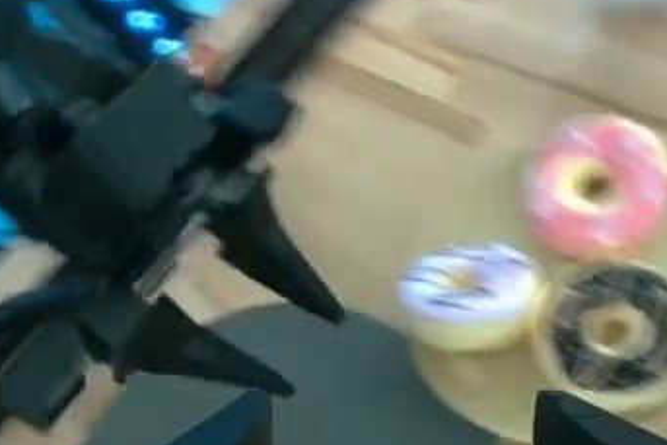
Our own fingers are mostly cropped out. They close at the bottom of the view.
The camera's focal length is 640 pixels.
| horizontal and vertical end effector correction for the small red-frosted donut at x=607, y=175 (centimetres; count right and up as positive) | +13.1, +0.4 |
| range to the small red-frosted donut at x=607, y=175 (centimetres) | 35.6 |
